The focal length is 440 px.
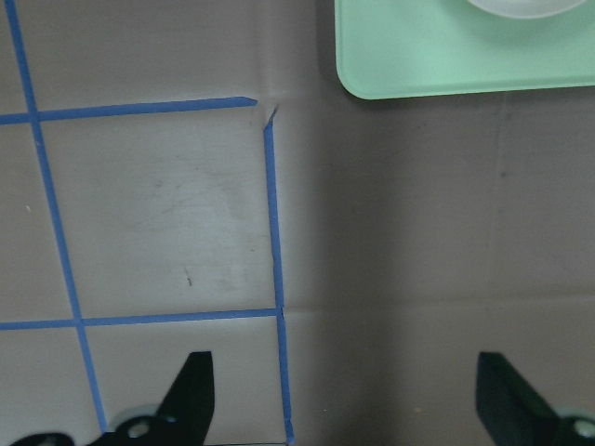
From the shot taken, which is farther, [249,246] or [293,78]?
[249,246]

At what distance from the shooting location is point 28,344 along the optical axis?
0.529 m

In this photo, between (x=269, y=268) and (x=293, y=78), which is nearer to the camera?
(x=293, y=78)

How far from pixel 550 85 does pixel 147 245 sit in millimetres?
460

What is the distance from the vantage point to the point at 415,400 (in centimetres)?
55.2

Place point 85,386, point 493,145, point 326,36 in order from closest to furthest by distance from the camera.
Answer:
point 326,36 < point 493,145 < point 85,386

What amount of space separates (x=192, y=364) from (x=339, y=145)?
36.0 cm

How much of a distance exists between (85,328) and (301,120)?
14.05 inches

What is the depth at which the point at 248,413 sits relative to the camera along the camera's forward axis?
55.9cm

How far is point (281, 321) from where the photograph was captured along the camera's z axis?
0.518 meters

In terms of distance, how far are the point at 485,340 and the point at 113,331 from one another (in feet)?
1.475

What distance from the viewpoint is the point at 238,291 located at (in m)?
0.506

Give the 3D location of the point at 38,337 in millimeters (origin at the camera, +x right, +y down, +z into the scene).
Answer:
(-324, 140, 526)

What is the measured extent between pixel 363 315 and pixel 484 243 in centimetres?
16.1

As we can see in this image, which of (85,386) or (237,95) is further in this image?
(85,386)

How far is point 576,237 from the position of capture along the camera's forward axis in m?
0.488

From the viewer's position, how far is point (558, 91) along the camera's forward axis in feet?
1.447

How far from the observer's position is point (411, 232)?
486mm

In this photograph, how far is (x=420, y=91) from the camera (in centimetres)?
43.9

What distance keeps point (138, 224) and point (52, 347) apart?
202 millimetres

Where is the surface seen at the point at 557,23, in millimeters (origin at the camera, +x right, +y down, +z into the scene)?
(245, -194, 421)

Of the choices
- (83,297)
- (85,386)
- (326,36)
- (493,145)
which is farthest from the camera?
(85,386)

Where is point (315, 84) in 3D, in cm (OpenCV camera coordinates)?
(1.0, -14.0, 43.9)
